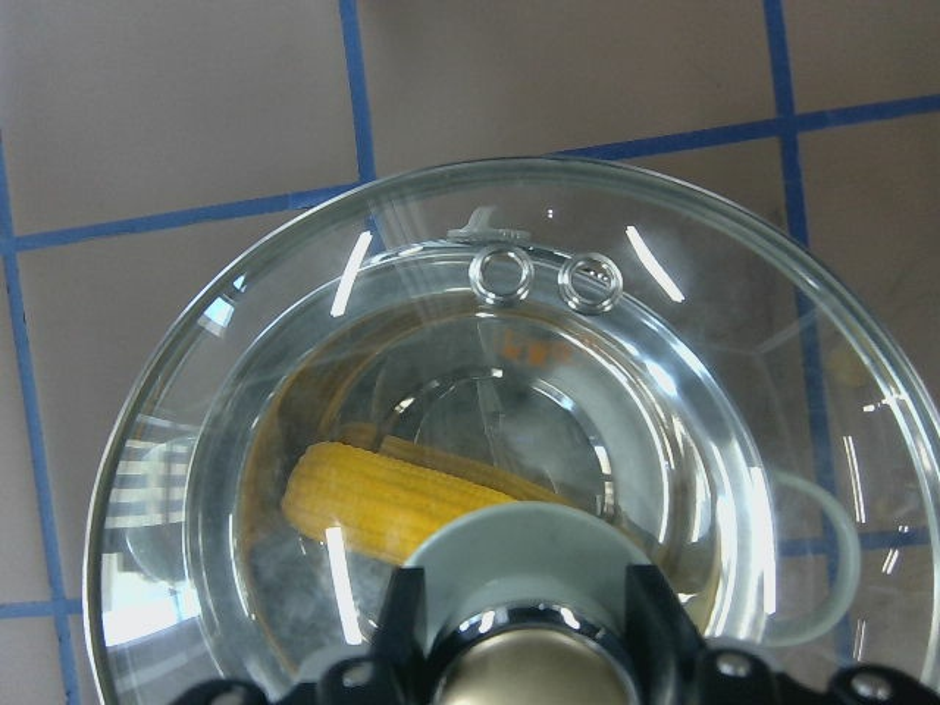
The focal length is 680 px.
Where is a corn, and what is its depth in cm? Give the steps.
Location: (389, 503)
Edges: (380, 558), (409, 462)
Apparent size = sqrt((409 - 380)^2 + (558 - 462)^2) = 100 px
Real size: about 4.0 cm
Depth = focal length * real size / apparent size = 680 * 4.0 / 100 = 27.2 cm
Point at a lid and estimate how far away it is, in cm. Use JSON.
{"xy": [585, 337], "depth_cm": 27.5}
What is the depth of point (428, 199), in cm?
23.9
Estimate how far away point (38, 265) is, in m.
0.436
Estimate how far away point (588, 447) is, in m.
0.304
